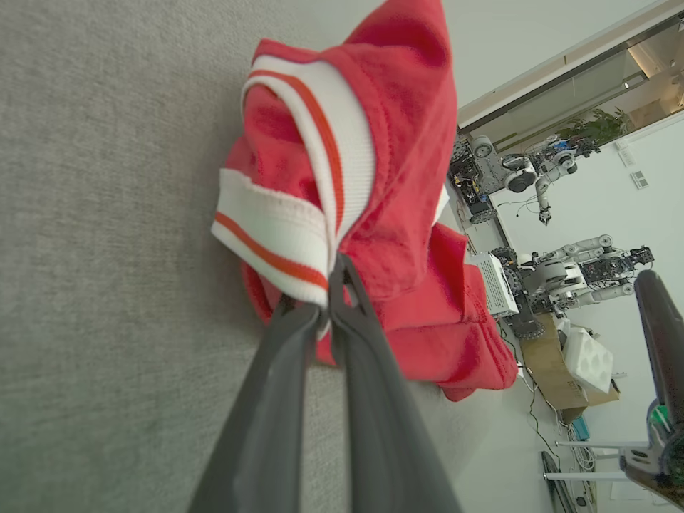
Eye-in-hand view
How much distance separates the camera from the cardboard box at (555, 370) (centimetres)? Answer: Somewhere near 260.1 cm.
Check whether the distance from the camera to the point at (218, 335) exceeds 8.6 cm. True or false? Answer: true
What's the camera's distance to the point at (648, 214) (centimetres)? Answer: I'd say 316.3 cm.
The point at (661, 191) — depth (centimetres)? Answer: The point at (661, 191) sits about 314.3 cm away.
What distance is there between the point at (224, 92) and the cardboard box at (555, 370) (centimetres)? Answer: Around 303.4 cm.
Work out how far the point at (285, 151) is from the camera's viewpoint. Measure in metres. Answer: That's 0.099 m.
